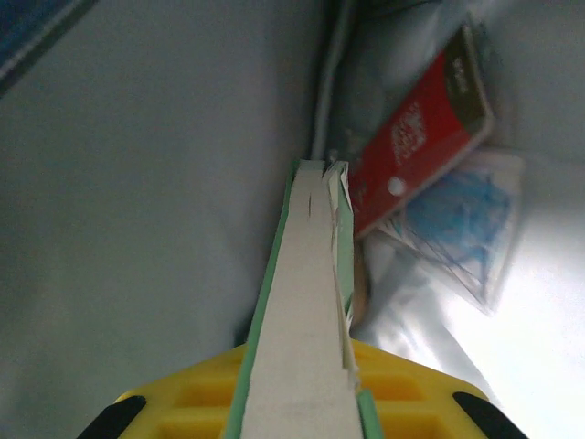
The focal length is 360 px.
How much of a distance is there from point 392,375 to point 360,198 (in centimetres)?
25.1

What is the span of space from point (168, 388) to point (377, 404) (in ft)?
0.126

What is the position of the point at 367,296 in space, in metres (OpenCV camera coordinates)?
(0.066, 0.068, 0.318)

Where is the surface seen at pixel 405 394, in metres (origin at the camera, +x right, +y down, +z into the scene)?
(0.022, 0.035, 0.070)

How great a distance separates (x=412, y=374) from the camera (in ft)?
0.230

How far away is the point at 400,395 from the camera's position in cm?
7.2

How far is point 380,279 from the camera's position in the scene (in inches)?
11.98

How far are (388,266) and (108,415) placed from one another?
26.1cm

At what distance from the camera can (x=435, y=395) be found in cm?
6.2

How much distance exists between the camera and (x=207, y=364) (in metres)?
0.076

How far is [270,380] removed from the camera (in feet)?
0.207

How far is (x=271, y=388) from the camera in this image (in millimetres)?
62

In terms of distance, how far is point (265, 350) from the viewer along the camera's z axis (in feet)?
0.227
